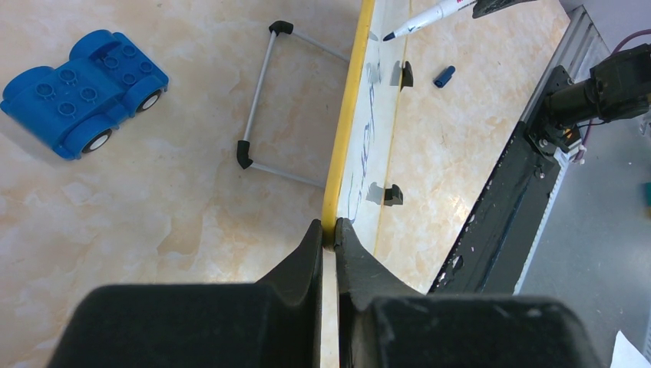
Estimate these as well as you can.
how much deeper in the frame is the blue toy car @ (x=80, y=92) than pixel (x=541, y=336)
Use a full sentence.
The additional distance from the camera to the blue toy car @ (x=80, y=92), beyond pixel (x=541, y=336), is 0.19 m.

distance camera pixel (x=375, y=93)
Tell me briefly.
From the lens, pixel (x=375, y=93) is about 0.19 m away.

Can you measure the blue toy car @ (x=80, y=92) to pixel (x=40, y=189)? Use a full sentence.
A string stretched from the blue toy car @ (x=80, y=92) to pixel (x=40, y=189) would measure 0.08 m.

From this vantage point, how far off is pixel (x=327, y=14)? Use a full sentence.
From where the picture was taken, pixel (x=327, y=14) is about 0.37 m away.

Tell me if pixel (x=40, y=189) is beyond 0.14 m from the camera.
Yep

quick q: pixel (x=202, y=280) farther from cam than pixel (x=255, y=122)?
Nope

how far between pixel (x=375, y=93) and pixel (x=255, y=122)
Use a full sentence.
The real-world distance between pixel (x=375, y=93) and pixel (x=255, y=122) is approximately 0.16 m.

